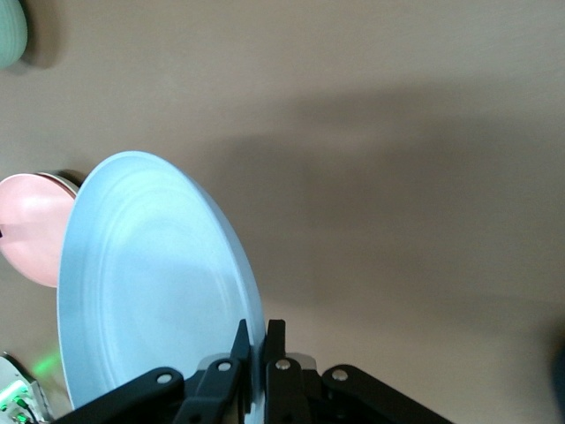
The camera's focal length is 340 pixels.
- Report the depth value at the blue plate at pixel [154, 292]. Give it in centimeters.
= 21.9
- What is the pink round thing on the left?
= A plate or shallow dish
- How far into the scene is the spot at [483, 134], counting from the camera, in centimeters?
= 28.3
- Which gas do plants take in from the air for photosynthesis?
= Carbon dioxide
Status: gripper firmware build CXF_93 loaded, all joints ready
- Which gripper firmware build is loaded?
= CXF_93
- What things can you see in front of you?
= Two plates, a lit circuit board, part of a pale green object, and gripper fingers
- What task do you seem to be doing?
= Picking up or moving a plate
